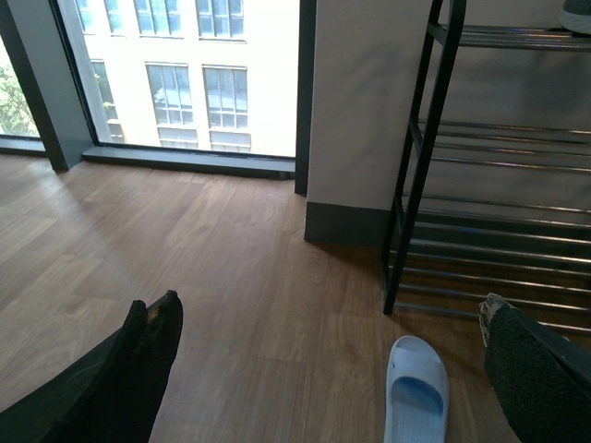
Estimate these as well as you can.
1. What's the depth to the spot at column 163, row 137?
1499 mm
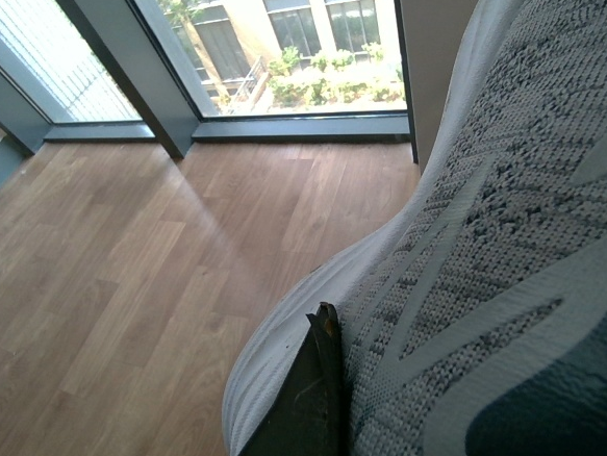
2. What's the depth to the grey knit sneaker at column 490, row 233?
69 mm
